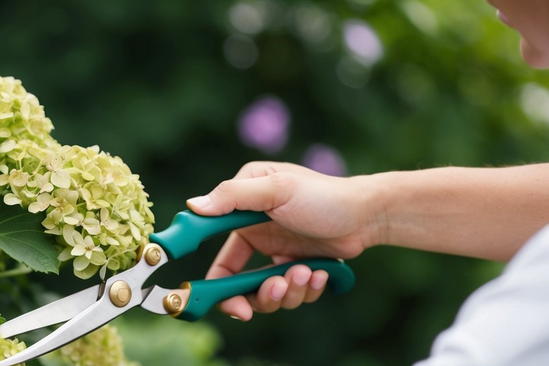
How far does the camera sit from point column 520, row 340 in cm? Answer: 50.0 cm.
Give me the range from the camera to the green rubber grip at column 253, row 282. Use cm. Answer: 75.6 cm.
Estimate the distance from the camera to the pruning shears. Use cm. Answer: 69.8 cm.
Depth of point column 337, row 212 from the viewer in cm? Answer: 76.8 cm.
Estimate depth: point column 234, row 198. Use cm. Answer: 71.2 cm.
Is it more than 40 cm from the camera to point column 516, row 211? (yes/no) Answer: Yes.
